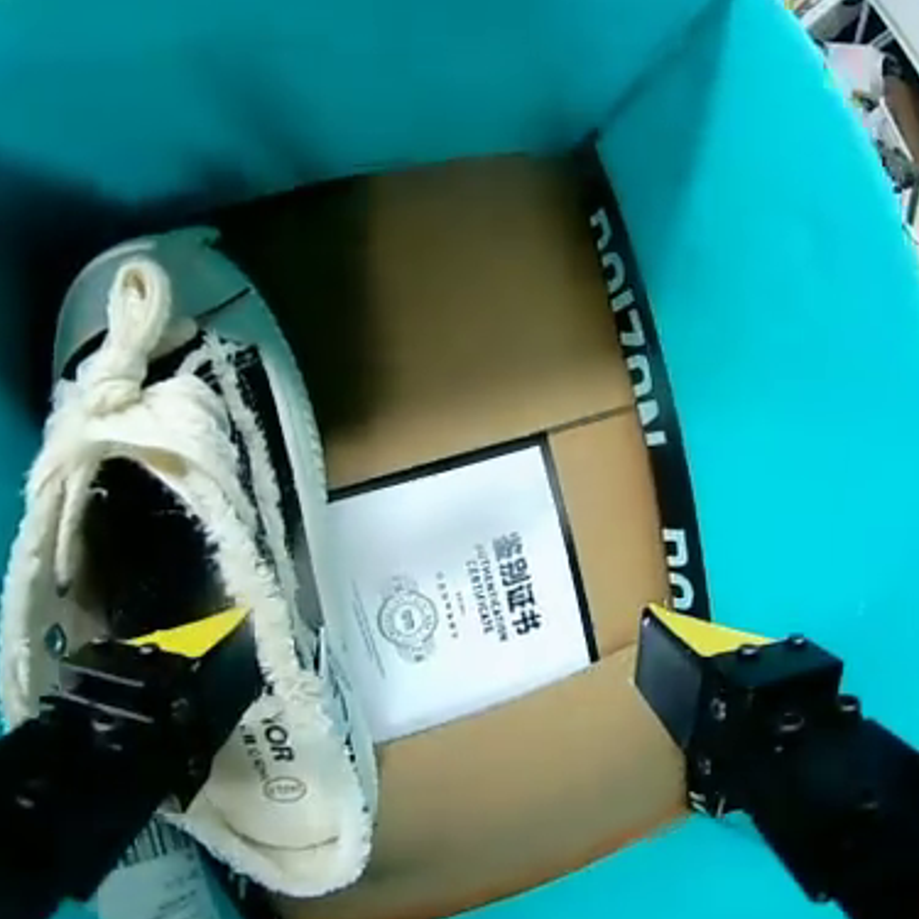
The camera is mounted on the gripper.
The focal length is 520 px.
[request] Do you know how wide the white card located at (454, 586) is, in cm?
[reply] 10.2
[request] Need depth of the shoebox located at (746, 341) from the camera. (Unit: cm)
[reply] 16.7
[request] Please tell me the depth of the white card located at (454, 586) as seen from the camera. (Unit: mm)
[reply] 219
